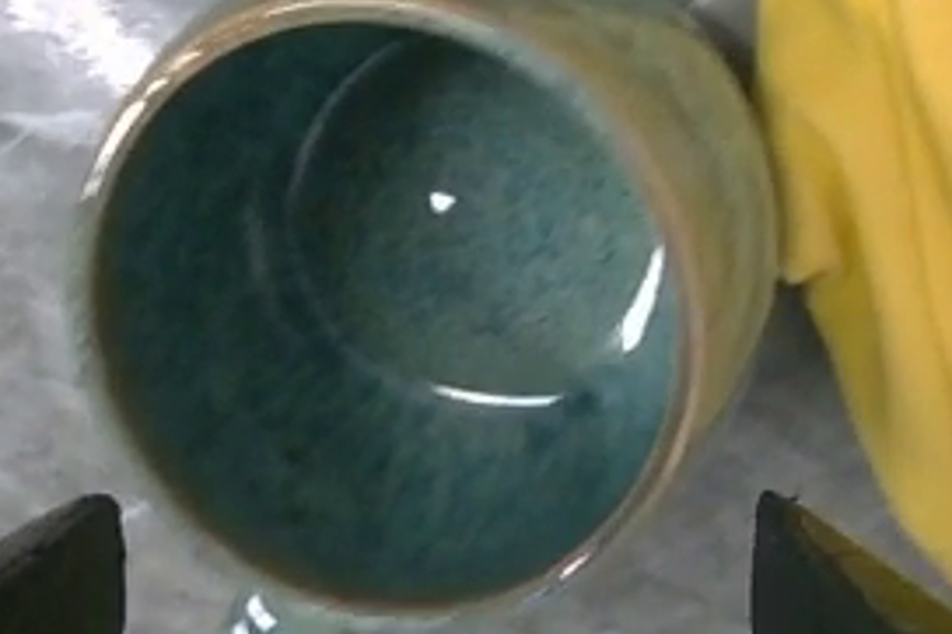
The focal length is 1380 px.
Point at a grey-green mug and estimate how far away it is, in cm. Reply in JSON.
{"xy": [425, 274], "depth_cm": 26.6}
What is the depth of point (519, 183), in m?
0.26
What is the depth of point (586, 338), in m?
0.26
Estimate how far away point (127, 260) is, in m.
0.20
